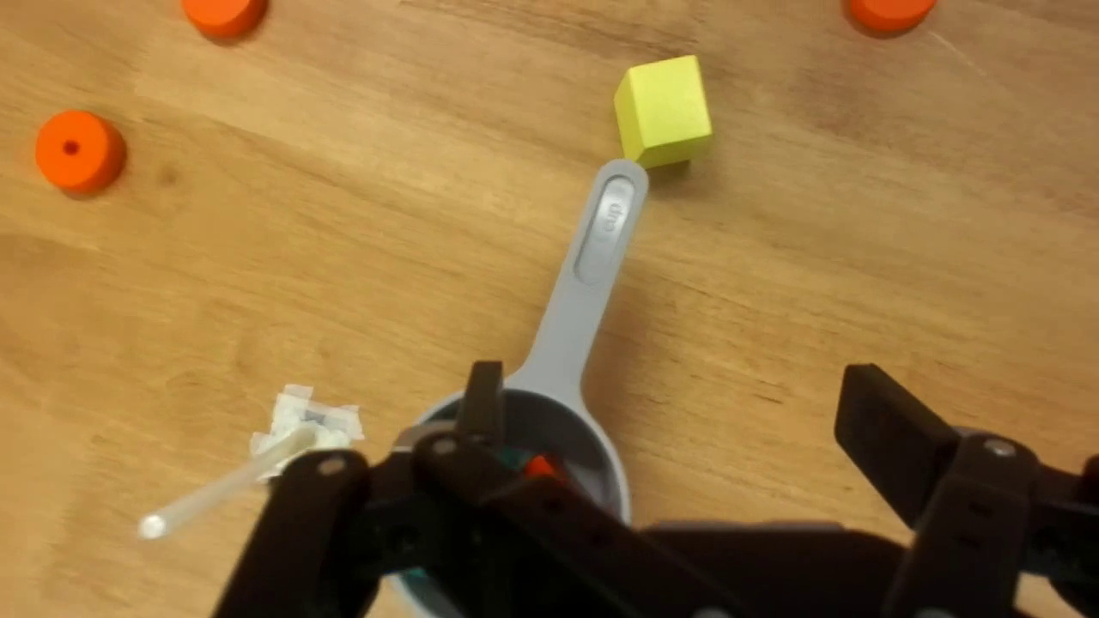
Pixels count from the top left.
The breadth of the yellow cube-like block at 665,131 is about 3.8 centimetres.
